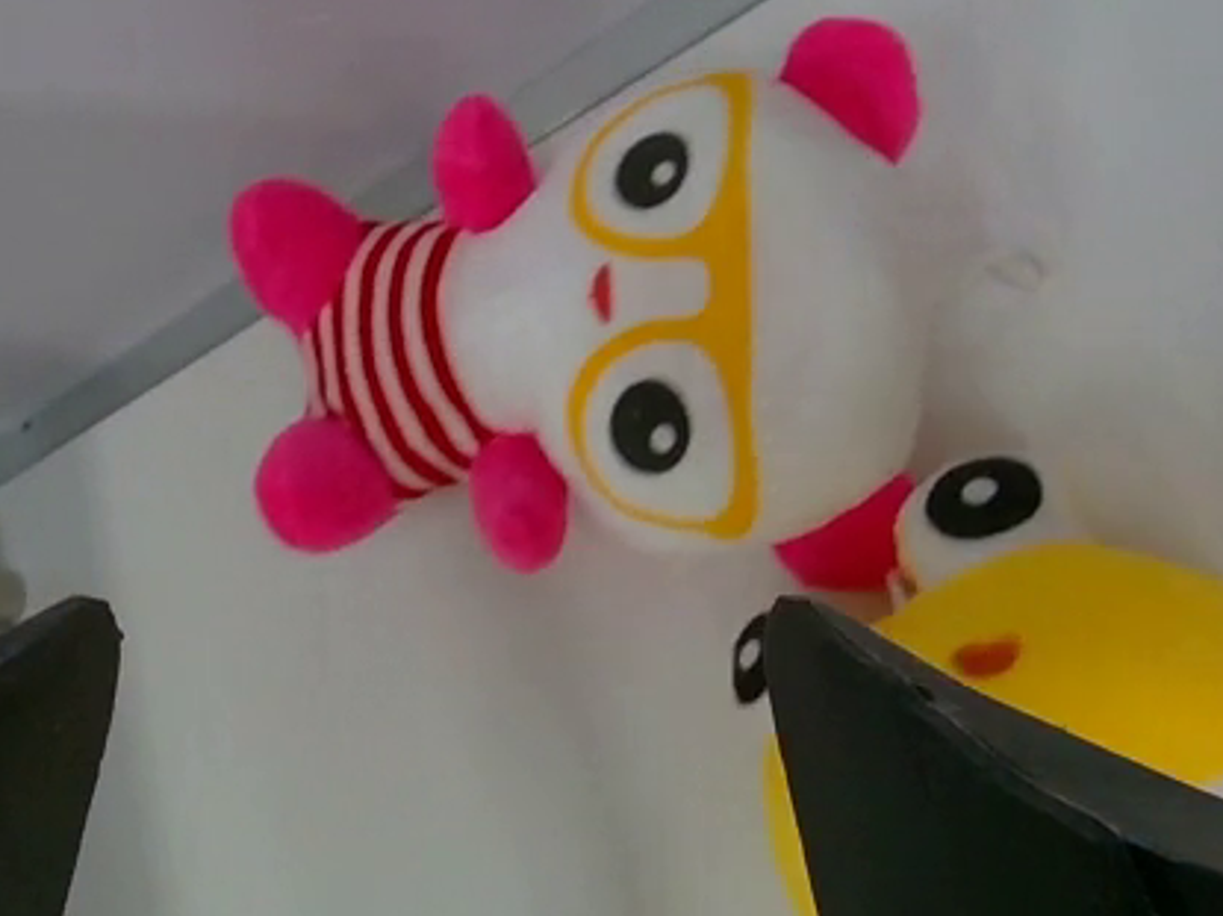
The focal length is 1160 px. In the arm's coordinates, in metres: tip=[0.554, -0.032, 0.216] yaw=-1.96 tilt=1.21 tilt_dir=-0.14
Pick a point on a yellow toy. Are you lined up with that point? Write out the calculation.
Yellow toy: pixel (1153, 658)
Where the gripper would land if lowered vertically: (836, 692)
Error right in the image ≈ 0.076 m
Error up in the image ≈ 0.000 m
Image right, in the arm's axes = (cos(yaw), sin(yaw)) = (cos(-1.96), sin(-1.96)) = (-0.379, -0.925)
Image up, in the arm's axes = (-sin(yaw), cos(yaw)) = (0.925, -0.379)
Move = error right · image right + error up · image up = 0.076 · (-0.379, -0.925) + 0.000 · (0.925, -0.379) = (-0.029, -0.070) m
Goal = tip + move = (0.554, -0.032) + (-0.029, -0.070) = (0.525, -0.102) m
Length of the move = √((-0.029)² + (-0.070)²) = 0.076 m
Lined up (within 0.02 m)? 0.076 ≥ 0.02, so no
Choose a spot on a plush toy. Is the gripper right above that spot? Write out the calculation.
Plush toy: pixel (661, 331)
Where the gripper would land if lowered vertically: (836, 692)
Error right in the image ≈ -0.010 m
Error up in the image ≈ 0.075 m
Image right, in the arm's axes = (cos(yaw), sin(yaw)) = (cos(-1.96), sin(-1.96)) = (-0.379, -0.925)
Image up, in the arm's axes = (-sin(yaw), cos(yaw)) = (0.925, -0.379)
Move = error right · image right + error up · image up = -0.010 · (-0.379, -0.925) + 0.075 · (0.925, -0.379) = (0.073, -0.019) m
Goal = tip + move = (0.554, -0.032) + (0.073, -0.019) = (0.627, -0.051) m
Length of the move = √(0.073² + (-0.019)²) = 0.075 m
Lined up (within 0.02 m)? 0.075 ≥ 0.02, so no
